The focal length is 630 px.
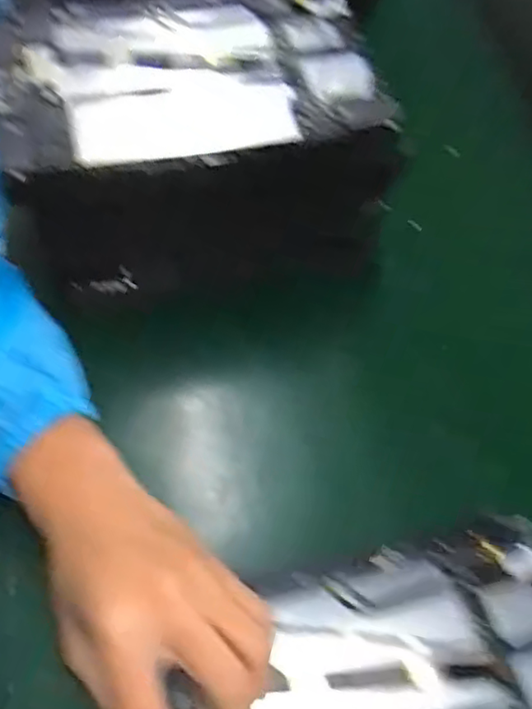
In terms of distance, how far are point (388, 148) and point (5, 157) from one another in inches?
8.98

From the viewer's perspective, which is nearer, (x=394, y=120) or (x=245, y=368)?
(x=394, y=120)

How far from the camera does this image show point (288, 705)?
0.31 metres

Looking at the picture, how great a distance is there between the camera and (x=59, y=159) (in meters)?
0.36

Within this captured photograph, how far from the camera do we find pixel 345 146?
15.53 inches

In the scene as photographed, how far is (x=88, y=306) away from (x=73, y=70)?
15.7 cm

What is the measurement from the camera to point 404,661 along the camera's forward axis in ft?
1.08

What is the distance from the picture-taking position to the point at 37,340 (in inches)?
14.05

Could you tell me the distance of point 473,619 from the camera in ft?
1.14

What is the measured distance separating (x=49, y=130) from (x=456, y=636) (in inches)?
14.45

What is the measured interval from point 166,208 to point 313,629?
26.1 cm

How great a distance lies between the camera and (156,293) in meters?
0.46

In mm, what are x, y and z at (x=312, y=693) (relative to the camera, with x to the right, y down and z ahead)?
(25, 179, 317)

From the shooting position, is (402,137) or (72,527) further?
(402,137)

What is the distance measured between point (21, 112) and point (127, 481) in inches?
8.90

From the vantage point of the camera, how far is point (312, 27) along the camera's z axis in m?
0.45

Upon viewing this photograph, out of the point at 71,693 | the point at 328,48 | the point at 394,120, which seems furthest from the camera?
the point at 328,48

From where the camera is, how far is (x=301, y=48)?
0.44 m

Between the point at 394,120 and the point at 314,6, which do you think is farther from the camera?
the point at 314,6

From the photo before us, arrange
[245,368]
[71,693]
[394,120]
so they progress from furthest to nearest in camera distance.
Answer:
[245,368], [394,120], [71,693]

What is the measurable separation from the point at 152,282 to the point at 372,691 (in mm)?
298

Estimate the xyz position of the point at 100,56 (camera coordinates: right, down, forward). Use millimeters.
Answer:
(-107, -189, 416)

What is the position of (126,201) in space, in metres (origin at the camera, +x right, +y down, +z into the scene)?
(-0.084, -0.090, 0.378)
